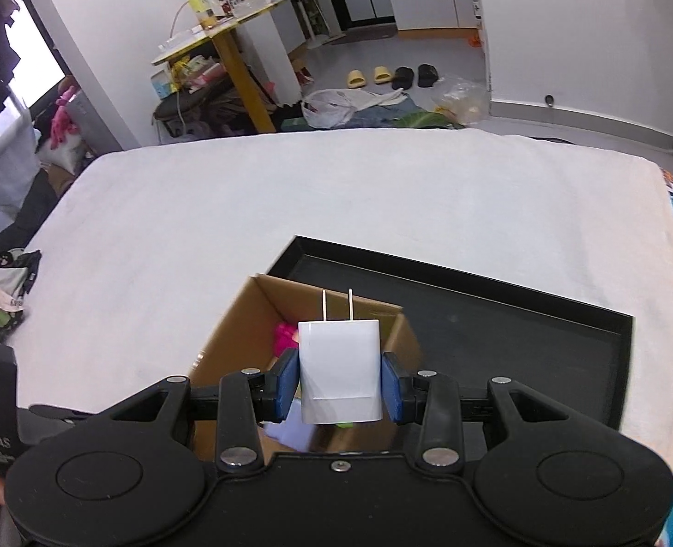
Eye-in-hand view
Could you work out the distance between point (280,130) and point (287,48)? Report lengths in mm. Number only. 1424
Estimate depth: point (152,267). Report lengths in mm. Number only. 554
So how far away from us is point (280,130) in this picture? Report lengths in mm. Number only. 1527
How much farther off is point (259,206) than point (627,315)? Report lengths in mm. Number only. 316
Need depth of point (555,207) from the camera. Report lengths in mm. Number only. 376
